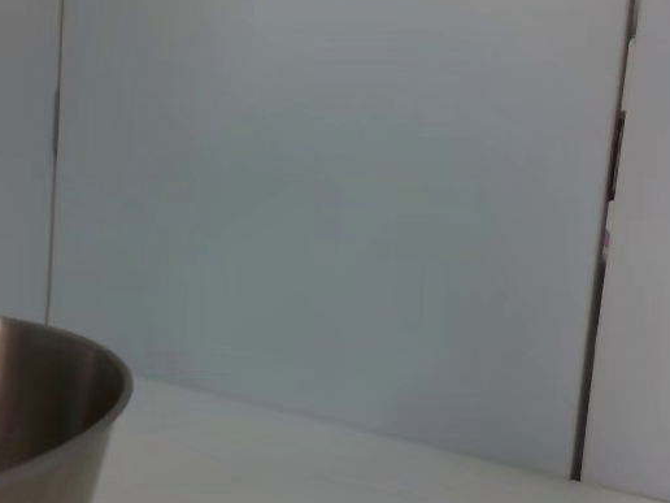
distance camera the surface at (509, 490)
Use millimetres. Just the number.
438

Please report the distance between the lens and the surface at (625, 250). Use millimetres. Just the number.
434

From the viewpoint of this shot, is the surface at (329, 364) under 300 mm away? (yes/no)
no

